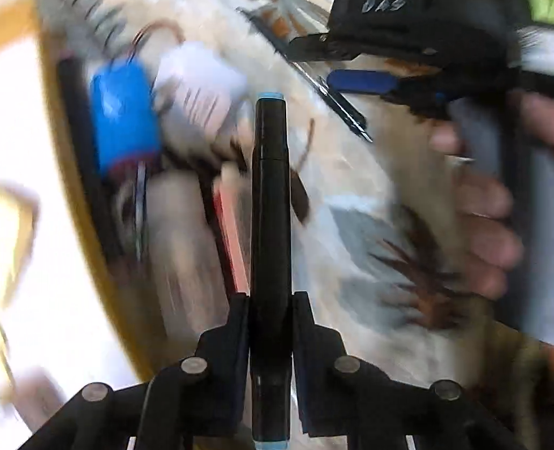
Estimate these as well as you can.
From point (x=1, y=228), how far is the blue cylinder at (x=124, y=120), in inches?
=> 3.3 inches
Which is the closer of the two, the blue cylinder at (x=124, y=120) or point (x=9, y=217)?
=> point (x=9, y=217)
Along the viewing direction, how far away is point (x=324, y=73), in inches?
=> 9.0 inches
